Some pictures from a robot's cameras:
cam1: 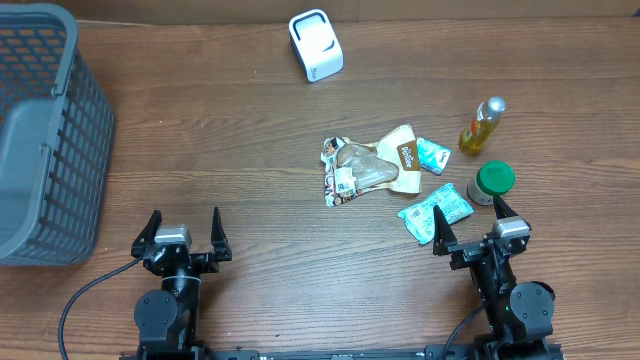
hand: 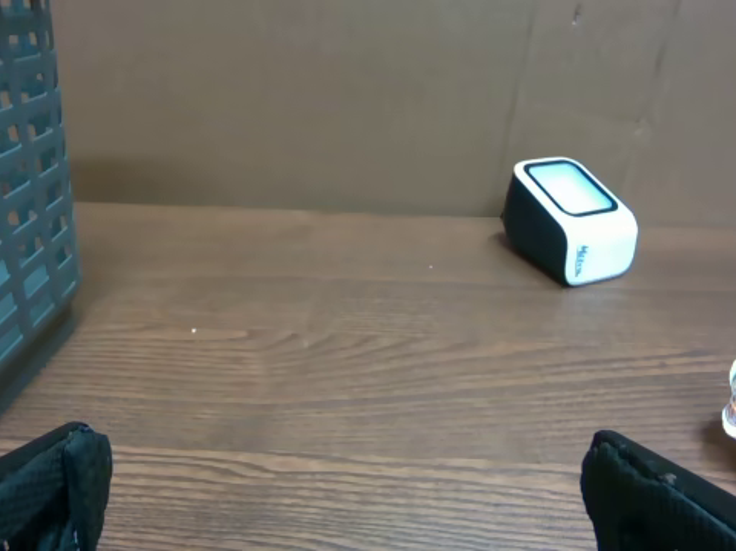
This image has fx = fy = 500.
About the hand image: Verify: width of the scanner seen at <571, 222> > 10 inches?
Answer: No.
